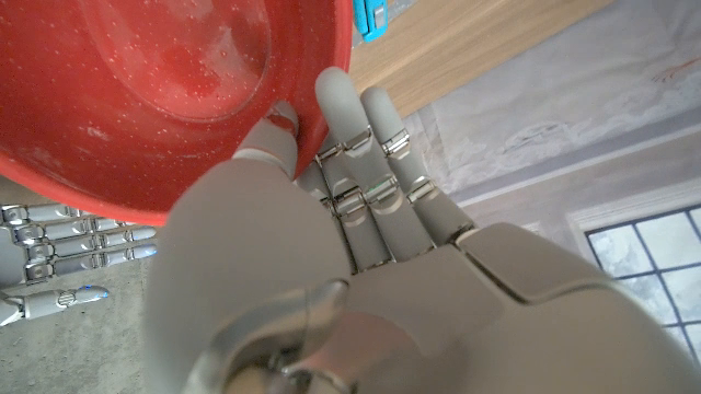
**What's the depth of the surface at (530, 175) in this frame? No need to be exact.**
~41 cm

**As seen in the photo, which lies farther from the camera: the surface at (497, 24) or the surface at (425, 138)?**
the surface at (425, 138)

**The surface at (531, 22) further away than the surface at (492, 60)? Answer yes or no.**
no

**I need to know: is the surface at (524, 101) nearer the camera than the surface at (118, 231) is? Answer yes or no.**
no

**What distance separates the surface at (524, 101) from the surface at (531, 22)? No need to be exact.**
~11 cm

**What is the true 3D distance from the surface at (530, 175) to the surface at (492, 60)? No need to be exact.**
~19 cm

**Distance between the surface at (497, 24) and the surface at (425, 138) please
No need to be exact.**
~19 cm

